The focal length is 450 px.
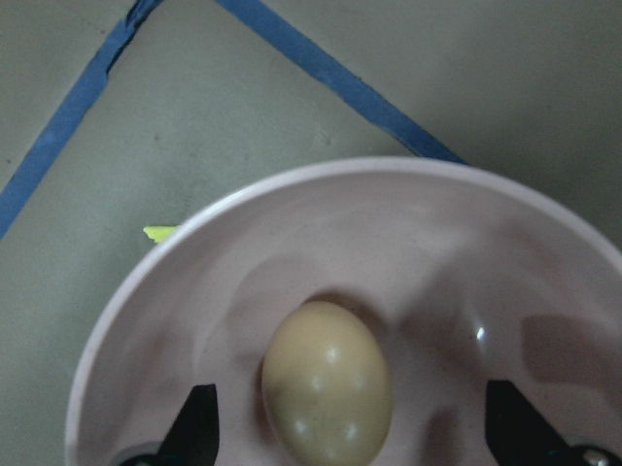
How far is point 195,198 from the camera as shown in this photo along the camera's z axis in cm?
17.1

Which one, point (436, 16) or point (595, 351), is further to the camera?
point (436, 16)

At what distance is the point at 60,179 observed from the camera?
17.2 centimetres

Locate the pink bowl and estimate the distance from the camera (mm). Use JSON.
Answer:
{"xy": [147, 321], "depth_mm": 121}

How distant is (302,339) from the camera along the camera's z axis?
0.476ft

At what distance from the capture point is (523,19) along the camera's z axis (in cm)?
16.1

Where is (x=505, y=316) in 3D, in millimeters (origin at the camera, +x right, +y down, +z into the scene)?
(62, 27, 146)

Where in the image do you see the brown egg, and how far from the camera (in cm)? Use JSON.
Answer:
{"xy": [328, 383], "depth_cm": 14.2}

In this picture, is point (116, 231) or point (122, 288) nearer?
point (122, 288)

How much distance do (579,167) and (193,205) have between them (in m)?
0.145

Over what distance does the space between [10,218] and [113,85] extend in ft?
0.217

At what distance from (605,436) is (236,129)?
15.1 centimetres

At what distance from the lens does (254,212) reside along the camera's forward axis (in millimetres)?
112

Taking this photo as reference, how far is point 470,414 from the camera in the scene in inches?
6.35

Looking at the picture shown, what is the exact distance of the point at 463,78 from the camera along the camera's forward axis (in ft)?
0.537

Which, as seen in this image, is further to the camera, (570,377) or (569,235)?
(570,377)

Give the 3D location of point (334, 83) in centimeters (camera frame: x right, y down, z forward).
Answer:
(0.7, -5.5, 16.5)

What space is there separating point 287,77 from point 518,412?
0.133 meters

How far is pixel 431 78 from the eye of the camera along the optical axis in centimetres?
16.4
